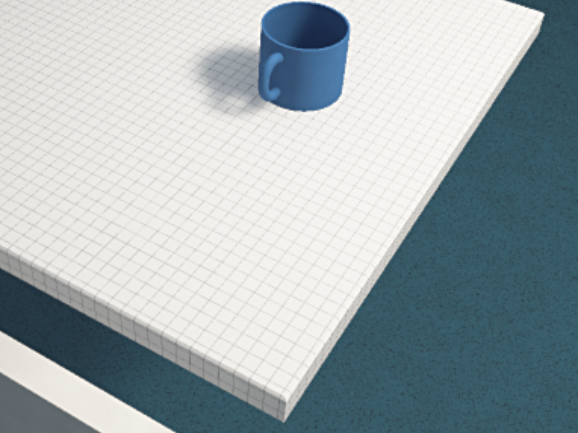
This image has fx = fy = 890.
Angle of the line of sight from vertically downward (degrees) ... 45
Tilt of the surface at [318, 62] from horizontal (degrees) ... 90
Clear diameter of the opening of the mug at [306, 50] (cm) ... 8.0
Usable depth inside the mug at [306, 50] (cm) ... 6.8
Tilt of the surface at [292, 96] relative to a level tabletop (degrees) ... 90
